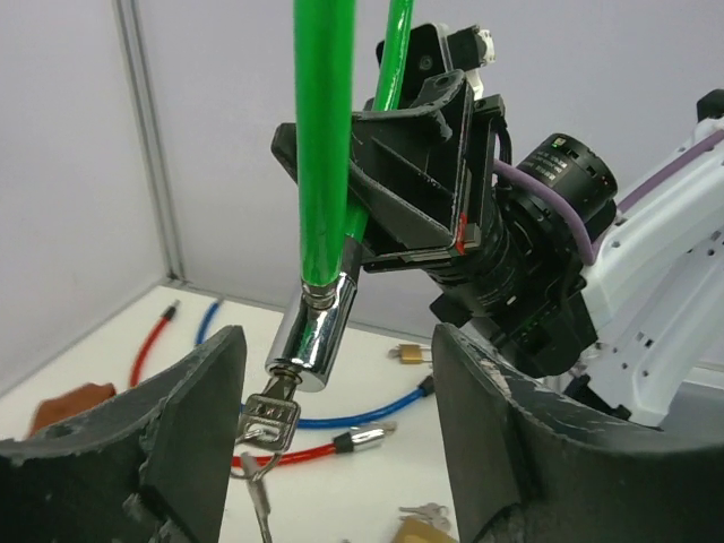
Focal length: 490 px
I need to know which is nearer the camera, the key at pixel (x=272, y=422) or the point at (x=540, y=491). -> The point at (x=540, y=491)
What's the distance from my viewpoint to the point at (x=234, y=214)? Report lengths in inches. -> 35.4 in
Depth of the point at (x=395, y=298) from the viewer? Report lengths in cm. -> 85.1 cm
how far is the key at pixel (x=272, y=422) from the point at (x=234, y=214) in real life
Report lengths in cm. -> 79.8 cm
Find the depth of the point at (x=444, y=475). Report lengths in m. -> 0.561 m
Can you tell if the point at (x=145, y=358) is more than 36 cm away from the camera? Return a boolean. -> True
